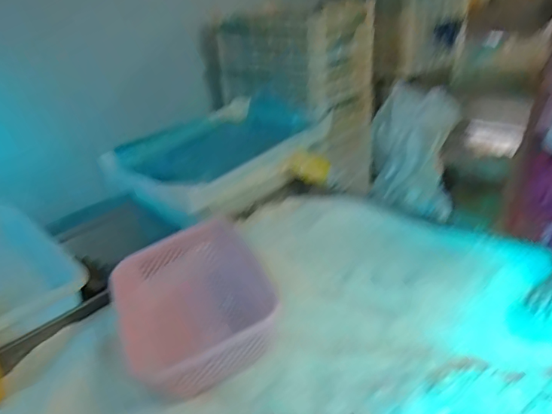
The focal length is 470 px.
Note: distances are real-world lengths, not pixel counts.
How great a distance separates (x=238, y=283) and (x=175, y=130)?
444mm

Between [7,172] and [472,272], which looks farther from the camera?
[472,272]

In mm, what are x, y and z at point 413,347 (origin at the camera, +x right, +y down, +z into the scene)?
(209, 216, 745)

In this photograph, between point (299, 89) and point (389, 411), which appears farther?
point (299, 89)

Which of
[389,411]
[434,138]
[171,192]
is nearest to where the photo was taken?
[389,411]

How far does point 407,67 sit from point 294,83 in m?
0.866

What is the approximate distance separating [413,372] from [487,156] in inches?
73.43

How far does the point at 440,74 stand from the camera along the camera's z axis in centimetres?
209.5

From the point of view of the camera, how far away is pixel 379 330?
2.528ft

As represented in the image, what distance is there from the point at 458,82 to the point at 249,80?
1.053 metres

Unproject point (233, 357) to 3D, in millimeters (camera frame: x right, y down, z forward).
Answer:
(-59, 208, 648)

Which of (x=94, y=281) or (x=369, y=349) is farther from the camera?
(x=94, y=281)

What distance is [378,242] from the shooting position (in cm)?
96.9

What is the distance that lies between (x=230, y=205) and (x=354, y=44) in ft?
3.106

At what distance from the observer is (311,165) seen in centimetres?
111.8

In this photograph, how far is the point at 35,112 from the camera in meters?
0.905

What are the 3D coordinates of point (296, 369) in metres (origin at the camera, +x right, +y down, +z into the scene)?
(0.028, 0.229, 0.669)

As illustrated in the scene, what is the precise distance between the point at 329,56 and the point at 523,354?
1.070 metres

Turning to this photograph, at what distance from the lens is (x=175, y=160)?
105.8cm

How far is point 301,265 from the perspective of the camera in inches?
33.78

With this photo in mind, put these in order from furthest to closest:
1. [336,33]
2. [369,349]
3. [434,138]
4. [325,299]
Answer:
[434,138]
[336,33]
[325,299]
[369,349]

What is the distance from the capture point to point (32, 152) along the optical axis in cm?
86.1

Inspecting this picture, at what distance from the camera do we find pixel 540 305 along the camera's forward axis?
0.805 m
